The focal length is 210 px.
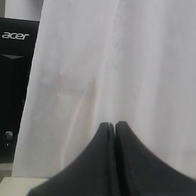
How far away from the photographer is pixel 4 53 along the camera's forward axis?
0.779 meters

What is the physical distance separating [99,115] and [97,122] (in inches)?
1.00

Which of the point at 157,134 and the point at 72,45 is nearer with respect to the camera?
the point at 72,45

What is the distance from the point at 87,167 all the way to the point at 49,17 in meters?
0.637

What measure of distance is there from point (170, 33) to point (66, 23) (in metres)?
0.349

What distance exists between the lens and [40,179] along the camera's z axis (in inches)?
28.95

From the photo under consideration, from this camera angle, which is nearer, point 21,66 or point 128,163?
point 128,163

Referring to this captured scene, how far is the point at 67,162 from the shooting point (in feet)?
2.437

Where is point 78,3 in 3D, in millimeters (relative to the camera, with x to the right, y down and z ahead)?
(-58, -286, 639)

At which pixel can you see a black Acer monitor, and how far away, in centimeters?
(5, 74), 79.3 centimeters

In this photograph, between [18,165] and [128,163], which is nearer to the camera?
[128,163]

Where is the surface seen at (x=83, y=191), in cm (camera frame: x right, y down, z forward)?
(-0.4, 2.4, 5.6)

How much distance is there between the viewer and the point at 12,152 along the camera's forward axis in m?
0.864

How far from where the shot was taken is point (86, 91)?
0.687 meters

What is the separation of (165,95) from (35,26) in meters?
0.527

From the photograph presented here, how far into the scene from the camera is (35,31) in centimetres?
77.1

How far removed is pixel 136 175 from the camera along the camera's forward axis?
0.064 meters

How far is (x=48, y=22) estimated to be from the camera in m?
0.637
